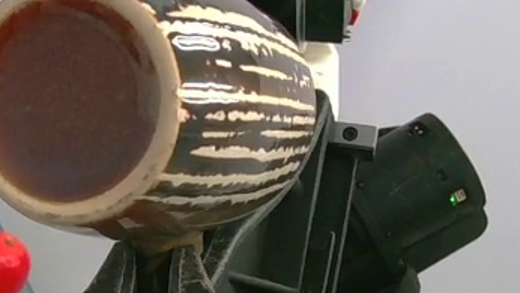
tool tip to the maroon mug at <137, 104>, distance please
Approx. 0.064m.
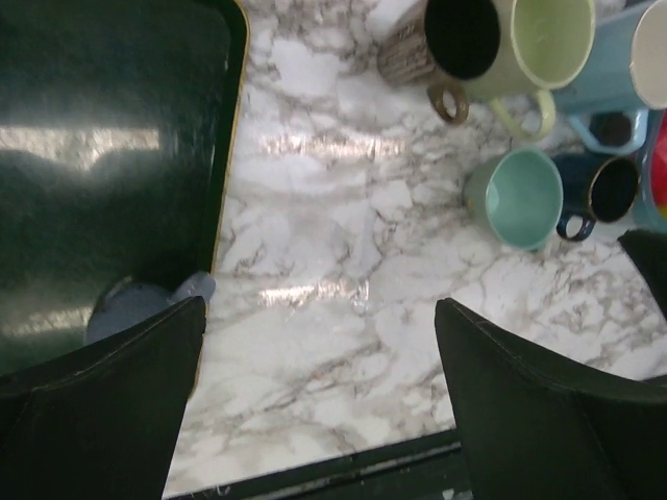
tool tip to the mug at <594, 177>, distance please
Approx. 0.329m.
